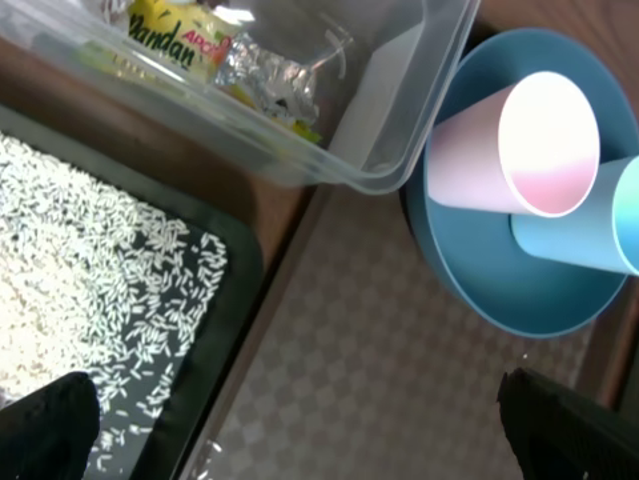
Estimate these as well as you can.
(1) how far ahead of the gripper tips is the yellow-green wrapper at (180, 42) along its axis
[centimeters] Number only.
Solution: 18.6
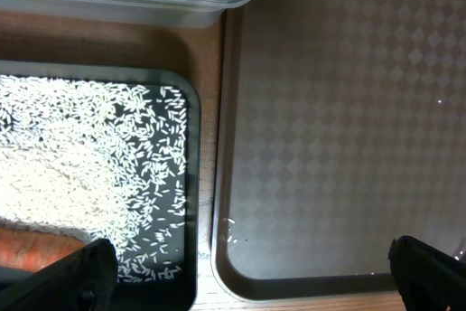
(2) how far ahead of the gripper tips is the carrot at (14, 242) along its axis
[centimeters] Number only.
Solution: 8.6
